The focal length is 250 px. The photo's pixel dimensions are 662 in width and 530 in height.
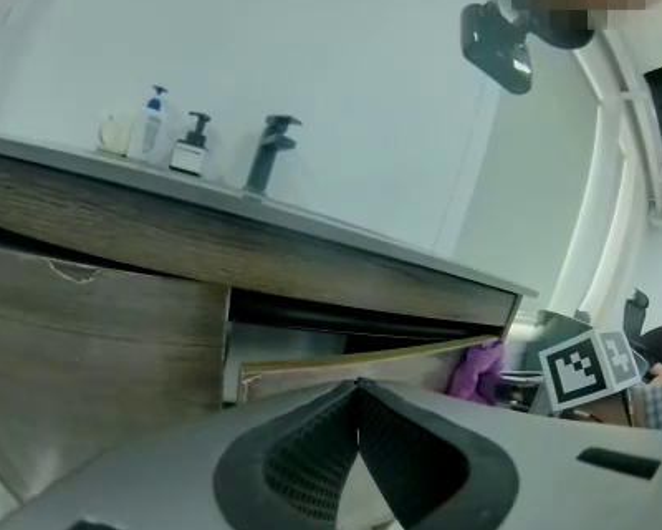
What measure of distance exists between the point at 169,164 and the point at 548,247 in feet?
6.25

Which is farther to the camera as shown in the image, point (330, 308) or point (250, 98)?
point (250, 98)

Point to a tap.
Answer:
(270, 151)

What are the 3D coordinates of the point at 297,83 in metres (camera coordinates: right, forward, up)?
(-0.092, 0.548, 0.459)

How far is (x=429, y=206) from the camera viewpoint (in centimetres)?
78.0

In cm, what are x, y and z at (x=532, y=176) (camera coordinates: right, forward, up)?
(101.5, 100.3, 44.7)

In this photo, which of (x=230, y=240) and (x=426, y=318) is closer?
(x=230, y=240)

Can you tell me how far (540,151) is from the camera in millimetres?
996

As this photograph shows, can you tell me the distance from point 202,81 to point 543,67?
1.72m

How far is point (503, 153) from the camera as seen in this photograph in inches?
34.55

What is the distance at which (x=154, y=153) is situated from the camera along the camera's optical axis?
0.50 m

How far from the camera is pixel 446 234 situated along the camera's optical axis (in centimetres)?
83.6

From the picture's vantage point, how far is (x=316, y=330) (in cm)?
24.7

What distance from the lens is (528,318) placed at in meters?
1.39

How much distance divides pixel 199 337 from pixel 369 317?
0.17m

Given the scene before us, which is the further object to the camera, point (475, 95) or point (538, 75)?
point (538, 75)

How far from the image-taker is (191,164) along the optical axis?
0.49 m

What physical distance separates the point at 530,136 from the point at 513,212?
16.23 inches
